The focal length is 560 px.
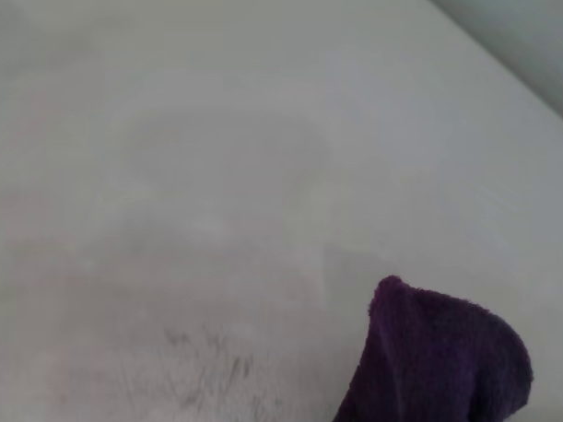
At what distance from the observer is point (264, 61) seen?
33.1cm

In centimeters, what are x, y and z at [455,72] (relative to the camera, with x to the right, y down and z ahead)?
(10.9, -8.7, 35.0)

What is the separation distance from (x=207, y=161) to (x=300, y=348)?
0.108 meters

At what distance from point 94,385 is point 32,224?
8.2cm

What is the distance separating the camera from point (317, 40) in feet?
1.135

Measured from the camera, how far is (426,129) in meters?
0.320

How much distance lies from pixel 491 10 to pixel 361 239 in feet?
0.597

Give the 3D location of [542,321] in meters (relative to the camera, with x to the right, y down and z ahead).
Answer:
(0.124, 0.052, 0.265)

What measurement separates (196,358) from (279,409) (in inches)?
1.61

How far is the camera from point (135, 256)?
0.259m

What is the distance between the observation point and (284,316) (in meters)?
0.253

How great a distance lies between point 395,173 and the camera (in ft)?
0.987

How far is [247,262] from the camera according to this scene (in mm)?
264

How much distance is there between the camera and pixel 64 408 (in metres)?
0.223

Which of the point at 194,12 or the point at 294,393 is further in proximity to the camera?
the point at 194,12

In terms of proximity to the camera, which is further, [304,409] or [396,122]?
[396,122]

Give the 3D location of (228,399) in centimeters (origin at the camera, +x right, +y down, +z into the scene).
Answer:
(-2.2, 7.8, 23.2)

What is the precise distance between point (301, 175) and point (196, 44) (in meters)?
0.106

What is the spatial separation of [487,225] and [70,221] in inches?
8.17

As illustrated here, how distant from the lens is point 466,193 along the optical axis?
0.983 ft
